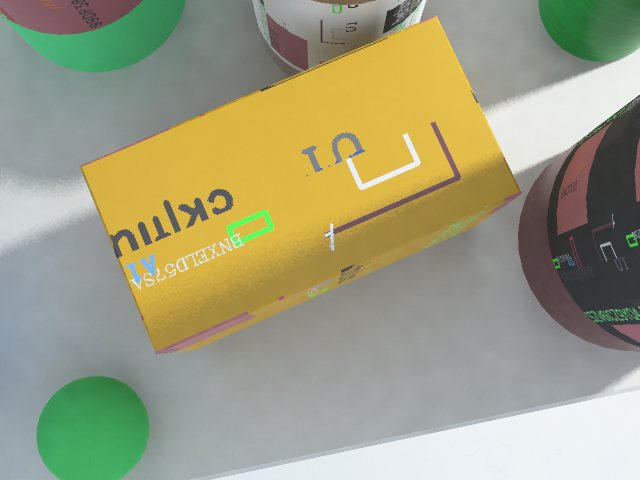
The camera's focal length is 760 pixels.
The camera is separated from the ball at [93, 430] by 10.2 inches.
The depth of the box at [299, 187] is 9.2 inches.
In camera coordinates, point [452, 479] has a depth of 42.3 inches.
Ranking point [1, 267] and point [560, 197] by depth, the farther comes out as point [1, 267].
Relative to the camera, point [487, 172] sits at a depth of 9.3 inches.
